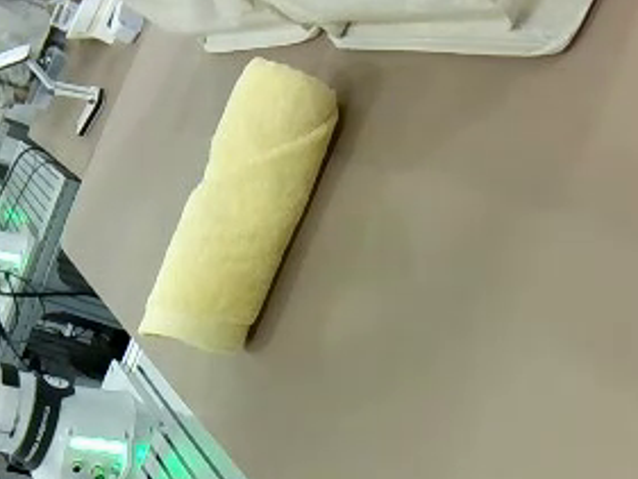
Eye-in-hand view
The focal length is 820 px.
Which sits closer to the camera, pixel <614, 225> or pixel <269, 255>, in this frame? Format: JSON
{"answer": "pixel <614, 225>"}
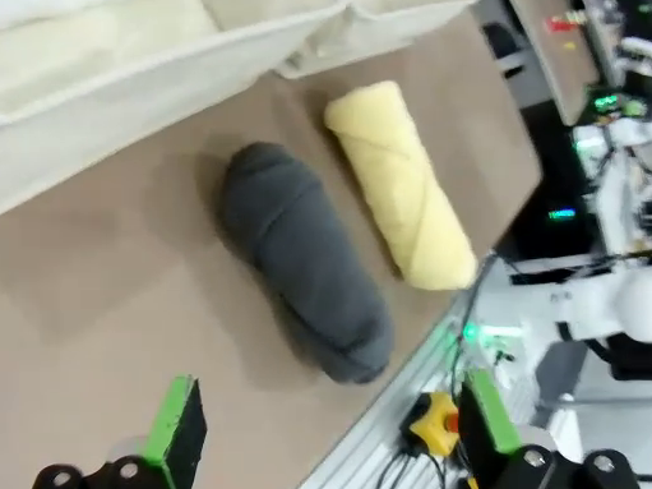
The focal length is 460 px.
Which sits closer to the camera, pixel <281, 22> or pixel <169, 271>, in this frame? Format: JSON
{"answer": "pixel <281, 22>"}
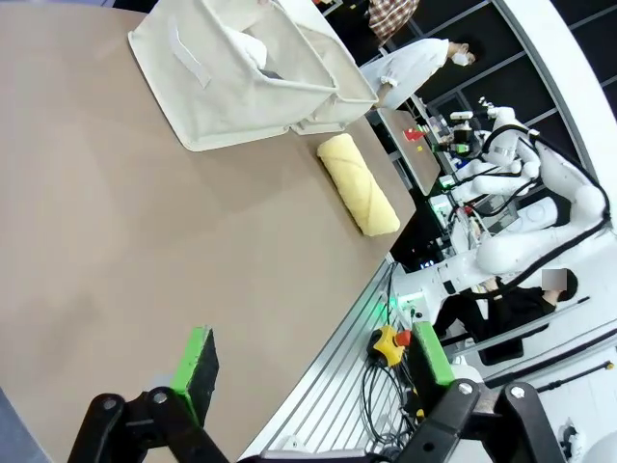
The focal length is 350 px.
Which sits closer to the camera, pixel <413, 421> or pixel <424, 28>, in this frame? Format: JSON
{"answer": "pixel <413, 421>"}
